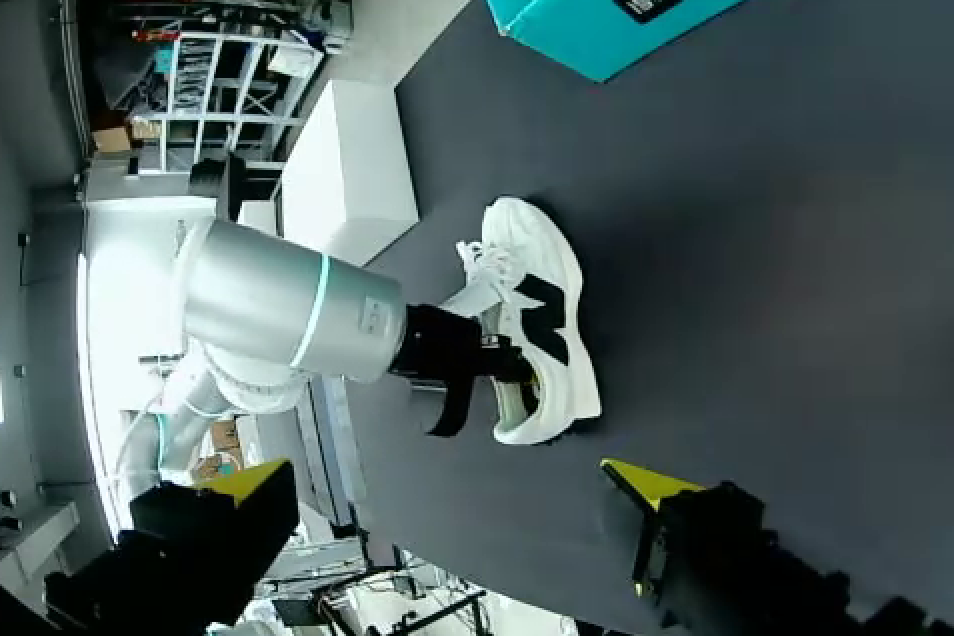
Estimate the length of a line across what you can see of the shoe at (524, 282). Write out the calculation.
Real size ≈ 27.7 cm
Opposite edges: (508, 199), (554, 437)
Size in pixels = √((554 - 508)² + (437 - 199)²) = 242 px
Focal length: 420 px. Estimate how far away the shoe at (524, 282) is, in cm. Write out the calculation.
Distance from the camera = focal length × real size / size in pixels = 420 × 27.7 / 242 = 48.1 cm
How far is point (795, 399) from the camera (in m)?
0.27
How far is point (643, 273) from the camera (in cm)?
39.9
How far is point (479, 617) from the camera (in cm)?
188.5
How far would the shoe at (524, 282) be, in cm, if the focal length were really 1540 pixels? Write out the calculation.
Distance from the camera = focal length × real size / size in pixels = 1540 × 27.7 / 242 = 176.3 cm
